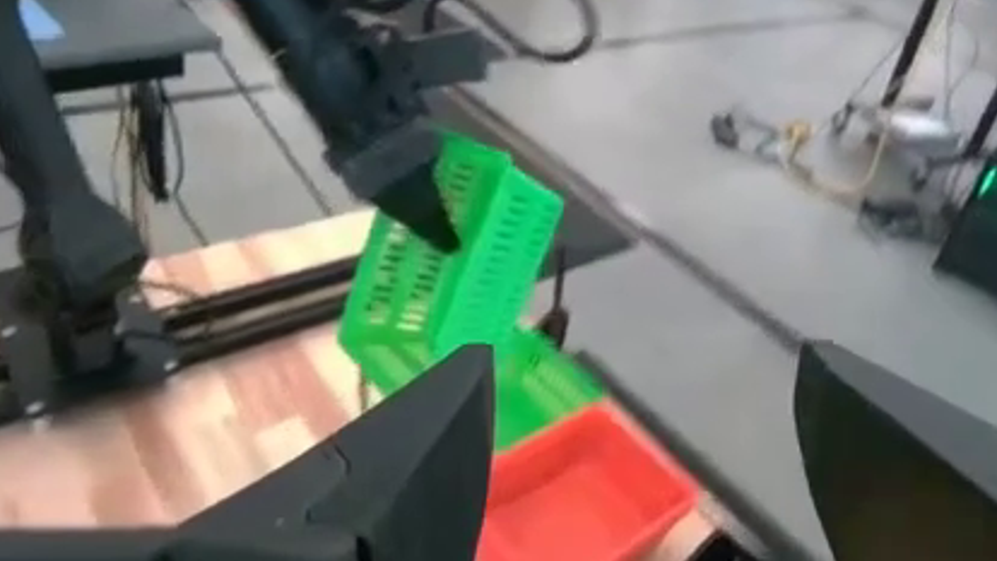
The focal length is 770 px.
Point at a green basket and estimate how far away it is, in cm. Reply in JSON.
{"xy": [432, 302], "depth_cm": 48.9}
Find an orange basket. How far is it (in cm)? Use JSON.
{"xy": [593, 494], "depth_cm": 63.9}
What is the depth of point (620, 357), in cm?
223.8
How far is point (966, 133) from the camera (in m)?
3.717
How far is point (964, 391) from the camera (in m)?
2.420
